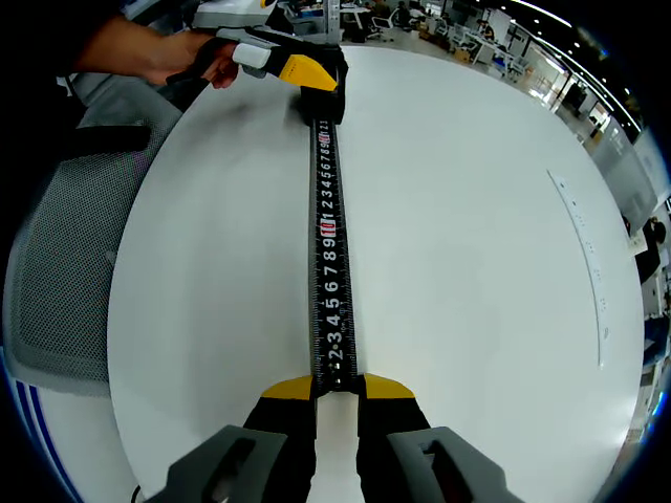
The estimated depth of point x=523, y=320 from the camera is 137 millimetres.
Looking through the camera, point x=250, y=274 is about 148 millimetres away.
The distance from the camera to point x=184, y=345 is 130 millimetres.
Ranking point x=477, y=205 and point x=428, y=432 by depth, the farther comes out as point x=477, y=205.
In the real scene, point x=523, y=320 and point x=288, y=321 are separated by 191 millimetres, point to point.
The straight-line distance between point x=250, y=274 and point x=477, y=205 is 201 millimetres.
